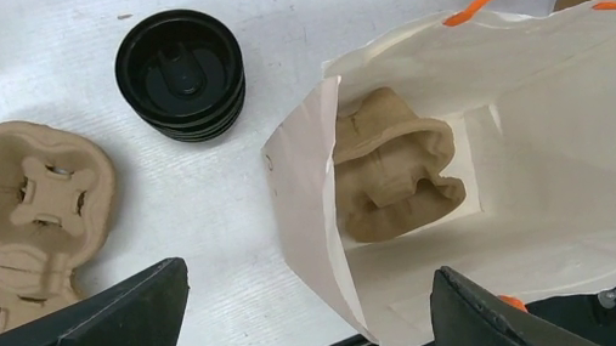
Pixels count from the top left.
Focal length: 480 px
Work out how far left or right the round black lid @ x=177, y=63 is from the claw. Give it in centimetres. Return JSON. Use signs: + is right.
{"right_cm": -10.7}
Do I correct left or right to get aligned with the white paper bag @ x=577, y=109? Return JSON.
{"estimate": "right"}
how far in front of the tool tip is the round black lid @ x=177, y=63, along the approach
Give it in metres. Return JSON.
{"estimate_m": 0.232}
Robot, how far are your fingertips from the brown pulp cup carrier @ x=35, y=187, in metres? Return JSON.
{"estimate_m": 0.332}
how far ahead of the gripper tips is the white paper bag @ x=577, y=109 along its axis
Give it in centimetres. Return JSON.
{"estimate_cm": 19.2}
